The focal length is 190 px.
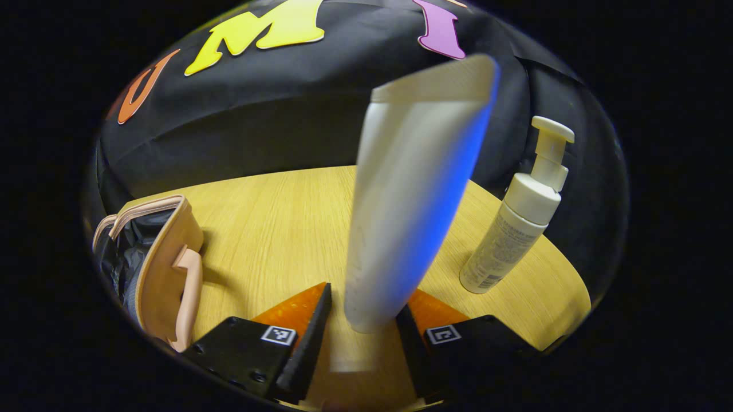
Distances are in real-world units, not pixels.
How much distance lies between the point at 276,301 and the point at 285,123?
0.341m

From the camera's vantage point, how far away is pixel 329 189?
29.7 cm

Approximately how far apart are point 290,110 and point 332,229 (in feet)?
0.909

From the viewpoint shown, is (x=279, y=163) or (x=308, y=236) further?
(x=279, y=163)

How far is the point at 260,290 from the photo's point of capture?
131 mm

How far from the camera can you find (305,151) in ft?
1.165

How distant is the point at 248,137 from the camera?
291 mm

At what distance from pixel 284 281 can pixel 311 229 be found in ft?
0.265

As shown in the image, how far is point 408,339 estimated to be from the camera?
7.2cm

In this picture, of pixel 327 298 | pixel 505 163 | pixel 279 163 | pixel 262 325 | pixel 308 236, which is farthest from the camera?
pixel 505 163

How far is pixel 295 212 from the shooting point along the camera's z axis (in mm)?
235

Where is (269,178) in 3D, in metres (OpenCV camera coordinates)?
(-0.194, -0.071, 0.330)

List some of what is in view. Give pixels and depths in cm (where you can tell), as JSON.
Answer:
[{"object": "white tube", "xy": [409, 194]}, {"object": "pink suitcase", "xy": [163, 263]}, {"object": "white pump bottle", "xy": [518, 223], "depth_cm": 9.1}]

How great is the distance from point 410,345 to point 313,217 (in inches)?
7.71

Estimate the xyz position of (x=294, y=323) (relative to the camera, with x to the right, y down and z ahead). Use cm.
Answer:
(-3.8, 6.9, 7.5)

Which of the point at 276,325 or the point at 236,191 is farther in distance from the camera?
the point at 236,191

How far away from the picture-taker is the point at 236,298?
4.68 inches

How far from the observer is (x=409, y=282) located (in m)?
0.073
